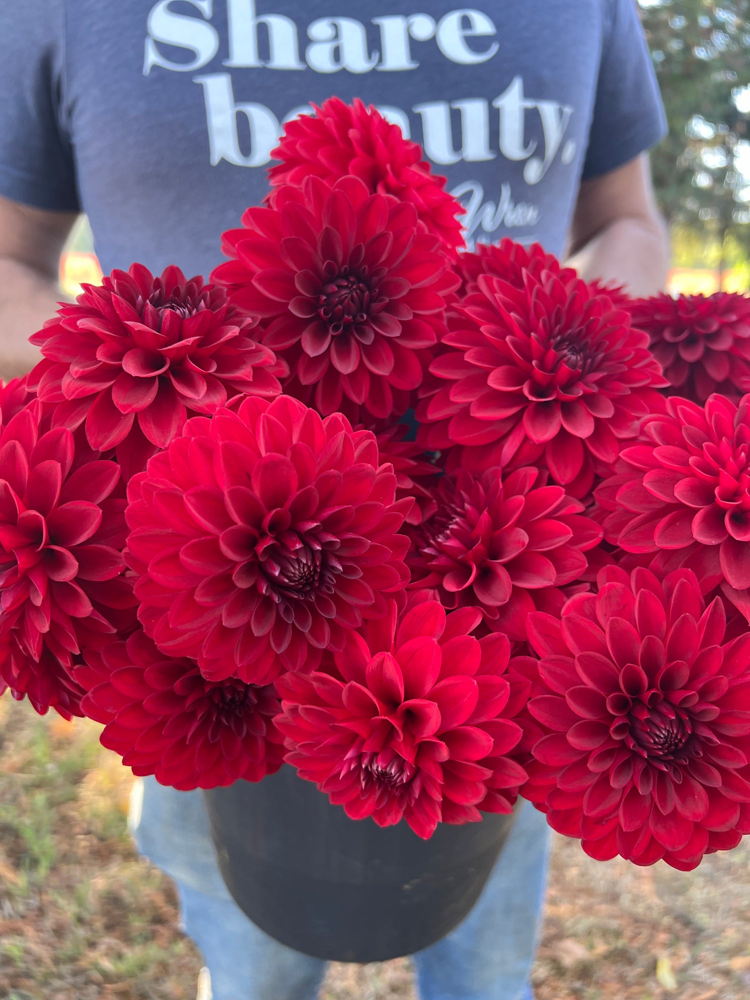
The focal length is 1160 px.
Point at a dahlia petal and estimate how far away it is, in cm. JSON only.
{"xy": [162, 416], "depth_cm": 60.0}
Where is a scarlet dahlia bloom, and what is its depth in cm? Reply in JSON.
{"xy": [265, 538], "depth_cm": 55.1}
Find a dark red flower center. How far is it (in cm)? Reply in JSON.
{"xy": [345, 301], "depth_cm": 64.3}
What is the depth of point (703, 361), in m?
0.761
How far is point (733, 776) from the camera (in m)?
0.586
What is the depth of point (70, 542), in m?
0.588
